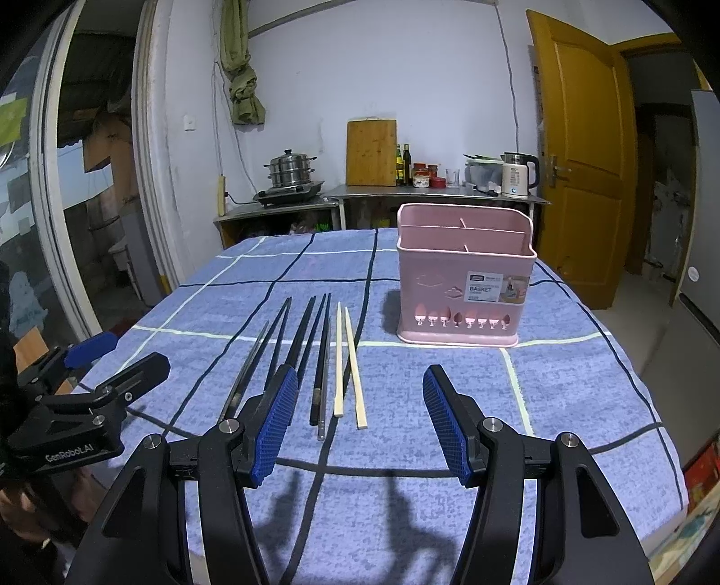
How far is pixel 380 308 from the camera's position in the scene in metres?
0.376

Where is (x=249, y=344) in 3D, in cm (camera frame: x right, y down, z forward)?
(-13.5, 5.3, 32.7)

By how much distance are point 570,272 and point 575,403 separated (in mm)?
1653

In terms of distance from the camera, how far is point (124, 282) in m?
2.336

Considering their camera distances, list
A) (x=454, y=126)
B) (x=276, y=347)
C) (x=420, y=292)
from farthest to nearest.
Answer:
(x=454, y=126), (x=276, y=347), (x=420, y=292)

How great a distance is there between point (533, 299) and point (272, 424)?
15.84 inches

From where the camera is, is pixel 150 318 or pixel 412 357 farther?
pixel 150 318

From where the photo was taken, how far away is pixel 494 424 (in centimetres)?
7.1

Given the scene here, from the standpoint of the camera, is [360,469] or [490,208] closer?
[360,469]

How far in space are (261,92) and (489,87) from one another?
1505mm

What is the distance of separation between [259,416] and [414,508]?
0.141 meters

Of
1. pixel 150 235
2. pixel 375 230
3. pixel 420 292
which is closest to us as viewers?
pixel 420 292

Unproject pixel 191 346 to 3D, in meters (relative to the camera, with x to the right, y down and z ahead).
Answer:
(-0.226, 0.060, 0.326)

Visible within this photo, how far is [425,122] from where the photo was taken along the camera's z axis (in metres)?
1.414

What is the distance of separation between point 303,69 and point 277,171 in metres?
0.806

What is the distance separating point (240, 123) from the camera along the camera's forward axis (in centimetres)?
143.7

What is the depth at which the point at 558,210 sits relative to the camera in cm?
120.2

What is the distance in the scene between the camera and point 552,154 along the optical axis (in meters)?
1.063

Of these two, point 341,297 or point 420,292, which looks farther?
point 341,297

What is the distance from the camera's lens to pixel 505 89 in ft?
3.877

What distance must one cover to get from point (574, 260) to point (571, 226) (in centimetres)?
22.8

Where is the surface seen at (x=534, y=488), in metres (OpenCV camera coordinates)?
(0.131, 0.137, 0.139)

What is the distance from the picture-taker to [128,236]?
1.495 metres
